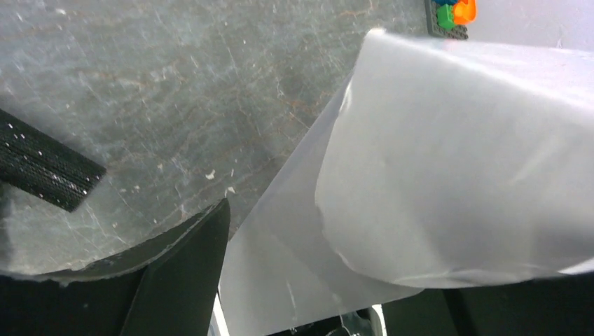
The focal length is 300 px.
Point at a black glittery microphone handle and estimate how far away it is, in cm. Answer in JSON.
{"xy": [44, 168], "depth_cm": 19.9}
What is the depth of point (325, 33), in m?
0.407
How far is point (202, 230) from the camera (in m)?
0.104
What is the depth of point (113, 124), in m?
0.254
